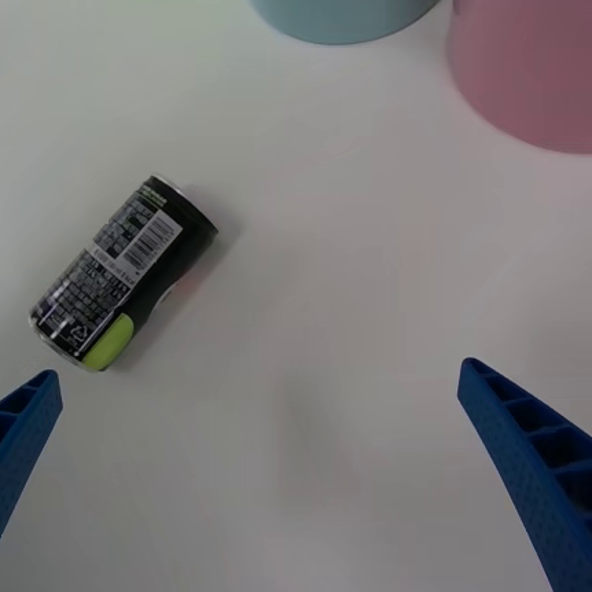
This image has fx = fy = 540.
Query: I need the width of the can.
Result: 1.9 inches
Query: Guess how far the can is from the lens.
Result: 11.0 inches
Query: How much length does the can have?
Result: 4.0 inches
